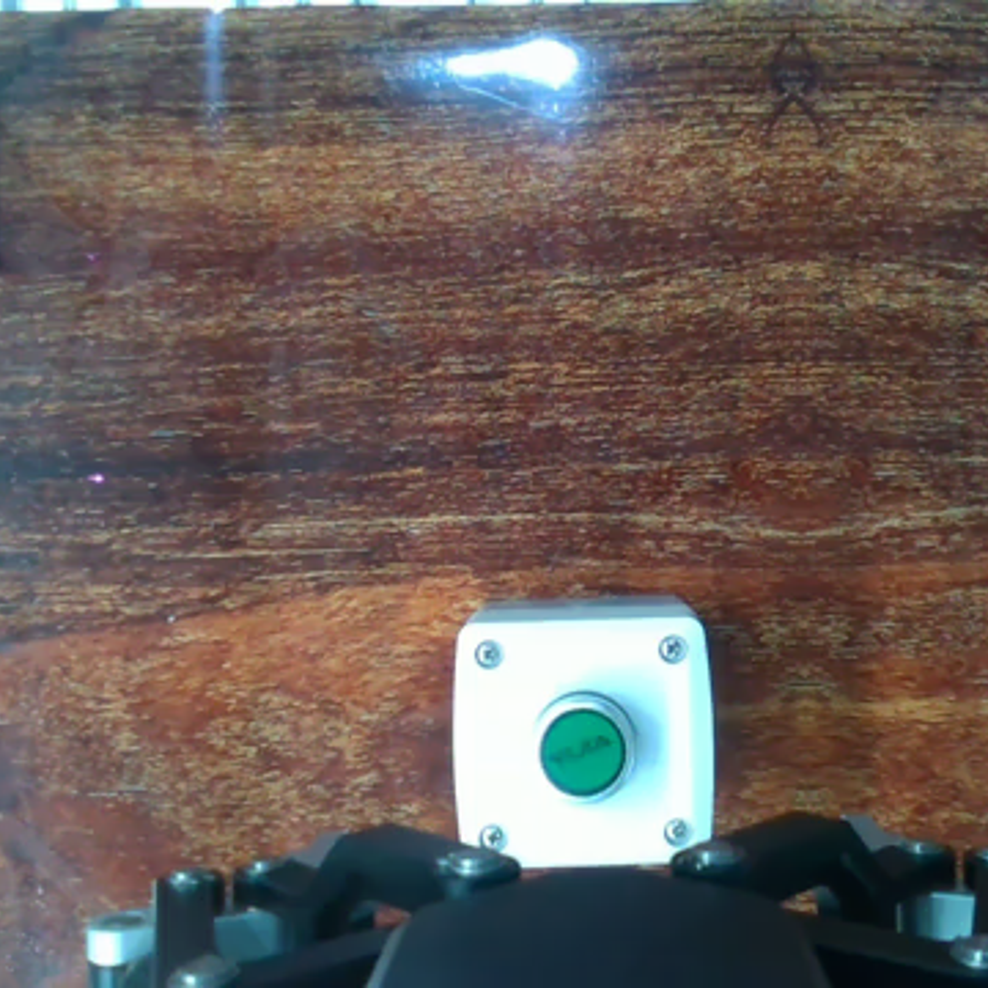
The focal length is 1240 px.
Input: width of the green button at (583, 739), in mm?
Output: 22
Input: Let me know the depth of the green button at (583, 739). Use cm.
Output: 33.6
